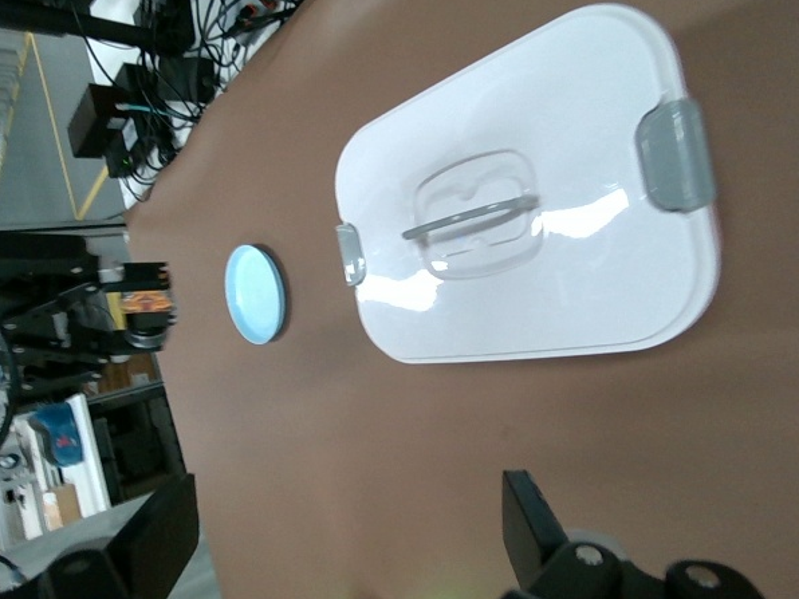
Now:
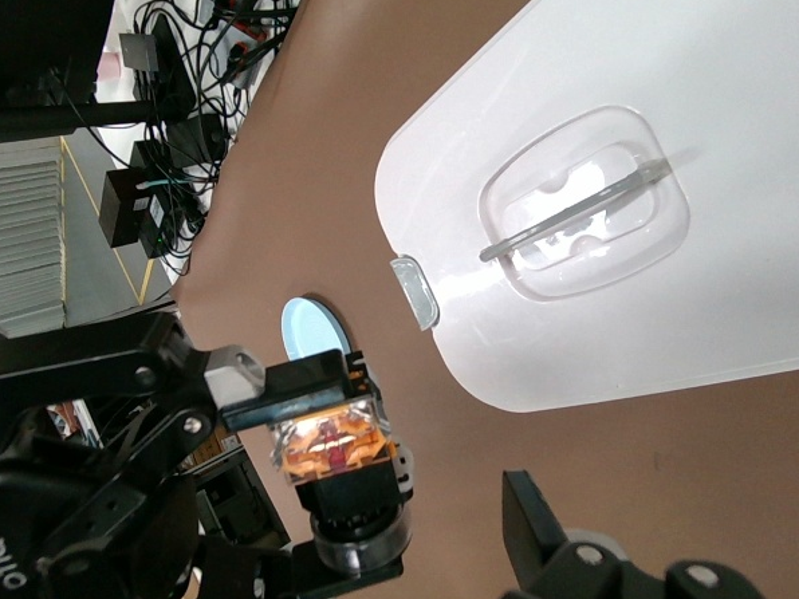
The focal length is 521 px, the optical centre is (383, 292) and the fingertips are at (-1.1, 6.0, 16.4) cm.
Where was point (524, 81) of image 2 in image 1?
[464, 115]
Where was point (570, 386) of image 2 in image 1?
[446, 346]
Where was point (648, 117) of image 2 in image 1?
[533, 164]
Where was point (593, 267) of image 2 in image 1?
[479, 261]
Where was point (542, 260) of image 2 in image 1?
[446, 249]
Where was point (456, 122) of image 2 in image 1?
[410, 131]
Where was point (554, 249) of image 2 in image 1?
[456, 242]
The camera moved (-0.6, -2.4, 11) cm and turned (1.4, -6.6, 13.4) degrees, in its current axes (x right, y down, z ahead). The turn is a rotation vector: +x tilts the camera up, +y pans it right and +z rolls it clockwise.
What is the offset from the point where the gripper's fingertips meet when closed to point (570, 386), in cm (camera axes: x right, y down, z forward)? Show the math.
Same point in image 1: (446, 346)
Lens distortion: small
Without the rotation = (446, 346) rotated by (-1.4, 6.6, -13.4) degrees = (520, 337)
Disparity in x = 520 - 570 = -50 px
Pixels from centre = 520 - 383 = 137 px
Depth = (focal length * move right - pixels from centre * move ahead) / disparity = (521 * (-0.6) - 137 * 11) / (-50) = (-312.6 - 1507) / (-50) = -1819.6 / (-50) = 36.4 cm
Right of the camera = (x - centre x) * depth / focal length = (570 - 383) * 36.4 / 521 = 13.1 cm
Down from the camera = (y - centre y) * depth / focal length = (386 - 292) * 36.4 / 521 = 6.6 cm
From the fingertips = (right, down, depth) - fingertips = (13.1, 6.6, 36.4) - (-1.1, 6.0, 16.4) = (14.2, 0.6, 20.0) cm
Is that point where the fingertips would close? no
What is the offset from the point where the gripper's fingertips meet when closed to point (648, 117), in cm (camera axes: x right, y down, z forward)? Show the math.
Same point in image 1: (533, 164)
Lens distortion: small
Without the rotation = (533, 164) rotated by (-1.4, 6.6, -13.4) degrees = (565, 134)
Disparity in x = 565 - 648 = -83 px
Pixels from centre = 565 - 383 = 182 px
Depth = (focal length * move right - pixels from centre * move ahead) / disparity = (521 * (-0.6) - 182 * 11) / (-83) = (-312.6 - 2002) / (-83) = -2314.6 / (-83) = 27.9 cm
Right of the camera: about 14.4 cm
Down from the camera: about -9.5 cm
From the fingertips = (right, down, depth) - fingertips = (14.4, -9.5, 27.9) - (-1.1, 6.0, 16.4) = (15.5, -15.5, 11.5) cm
Is that point where the fingertips would close? no
